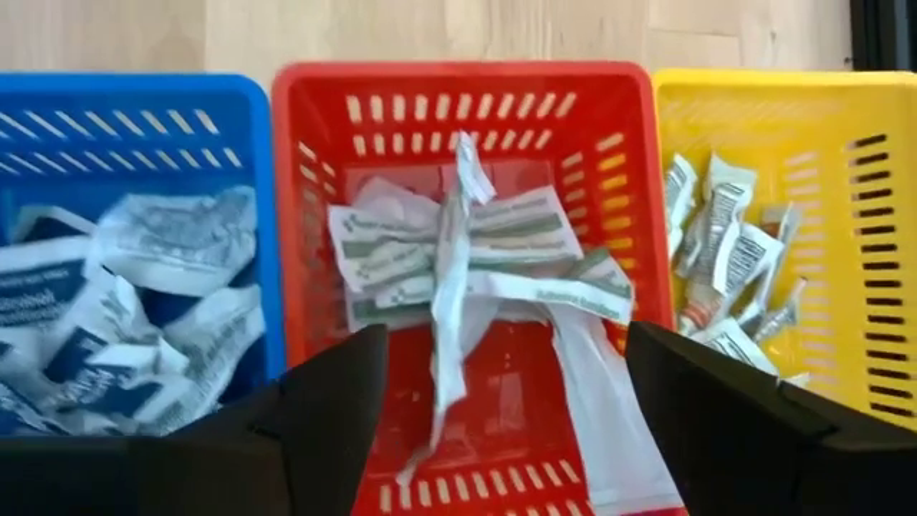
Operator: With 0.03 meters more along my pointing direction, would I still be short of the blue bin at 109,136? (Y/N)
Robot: Y
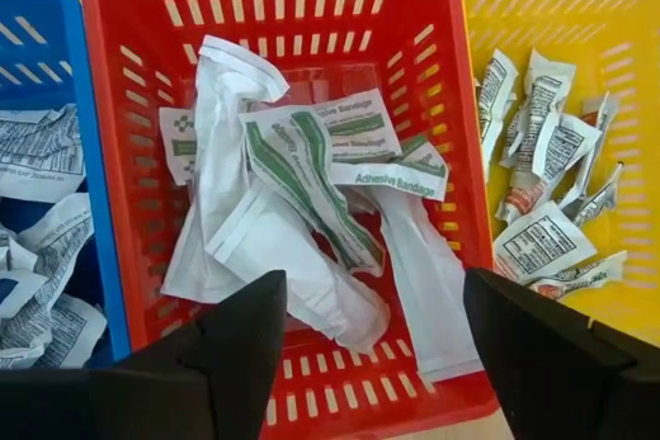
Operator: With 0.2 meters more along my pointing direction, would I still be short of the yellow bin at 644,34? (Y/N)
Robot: N
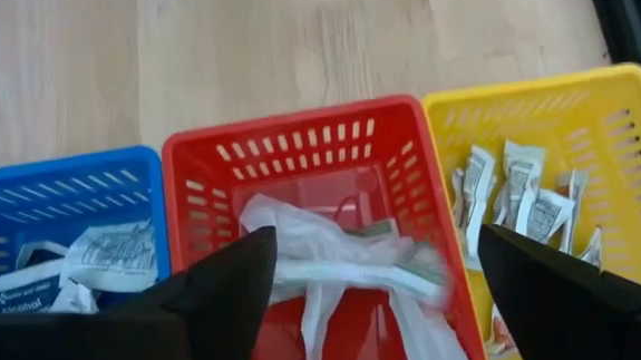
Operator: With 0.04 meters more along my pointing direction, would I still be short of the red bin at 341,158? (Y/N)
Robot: Y
